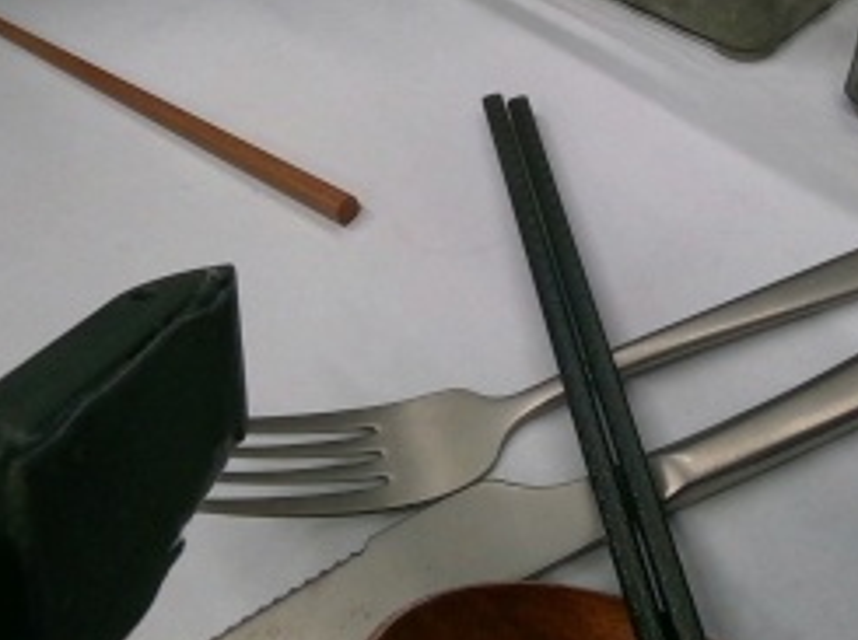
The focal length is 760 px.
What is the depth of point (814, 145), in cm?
20.2
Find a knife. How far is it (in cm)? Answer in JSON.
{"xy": [499, 529], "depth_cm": 14.0}
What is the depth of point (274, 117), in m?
0.236
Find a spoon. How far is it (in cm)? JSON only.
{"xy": [527, 617], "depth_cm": 12.2}
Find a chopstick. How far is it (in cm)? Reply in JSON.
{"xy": [330, 201], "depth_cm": 19.9}
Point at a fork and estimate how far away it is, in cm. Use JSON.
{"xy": [383, 456], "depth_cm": 15.3}
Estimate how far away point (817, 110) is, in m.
0.211
